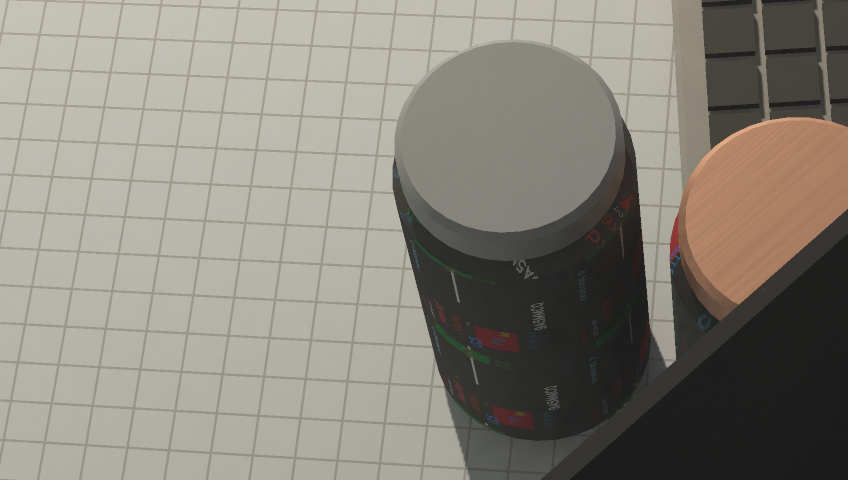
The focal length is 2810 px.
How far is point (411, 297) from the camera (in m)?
0.881
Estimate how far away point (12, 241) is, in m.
0.905
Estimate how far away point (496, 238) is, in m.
0.733
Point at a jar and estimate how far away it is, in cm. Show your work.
Pixel: (525, 237)
Opposite edges: (412, 268), (639, 211)
Size in pixels = √((639 − 412)² + (268 − 211)²) = 234 px
Real size ≈ 6.5 cm
Distance from the camera = focal length × real size ÷ size in pixels = 2810 × 6.5 ÷ 234 = 78.1 cm
